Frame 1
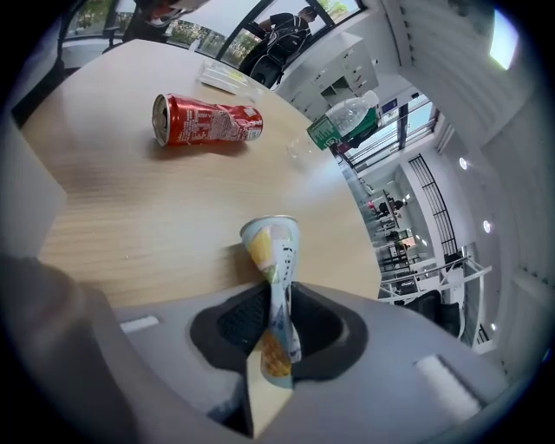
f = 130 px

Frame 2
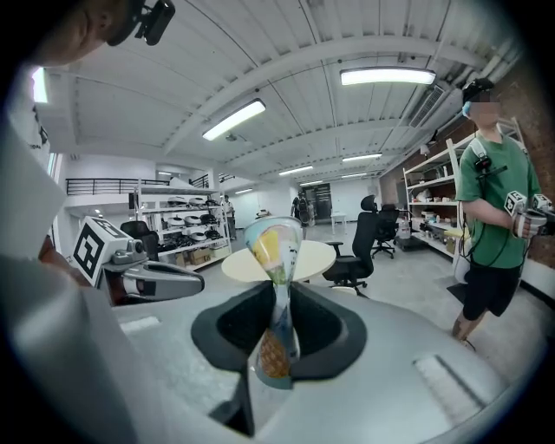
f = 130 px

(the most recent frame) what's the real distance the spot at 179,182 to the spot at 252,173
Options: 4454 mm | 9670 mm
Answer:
4454 mm
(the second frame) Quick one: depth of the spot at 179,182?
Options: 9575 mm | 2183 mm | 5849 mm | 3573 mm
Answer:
5849 mm
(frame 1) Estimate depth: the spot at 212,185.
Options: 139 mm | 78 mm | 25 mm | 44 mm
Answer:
139 mm
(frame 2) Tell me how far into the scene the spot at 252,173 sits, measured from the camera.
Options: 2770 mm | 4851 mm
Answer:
4851 mm
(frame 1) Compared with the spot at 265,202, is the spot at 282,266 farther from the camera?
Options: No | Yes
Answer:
No
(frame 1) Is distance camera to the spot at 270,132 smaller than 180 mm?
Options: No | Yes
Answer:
No
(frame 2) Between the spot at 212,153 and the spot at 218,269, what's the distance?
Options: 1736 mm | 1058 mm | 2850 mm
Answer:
2850 mm
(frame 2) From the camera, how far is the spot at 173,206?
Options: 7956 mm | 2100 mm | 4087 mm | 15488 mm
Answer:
2100 mm
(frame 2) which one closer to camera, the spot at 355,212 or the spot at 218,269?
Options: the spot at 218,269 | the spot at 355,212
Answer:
the spot at 218,269
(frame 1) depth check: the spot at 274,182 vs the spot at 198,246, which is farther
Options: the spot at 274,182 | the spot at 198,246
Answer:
the spot at 274,182
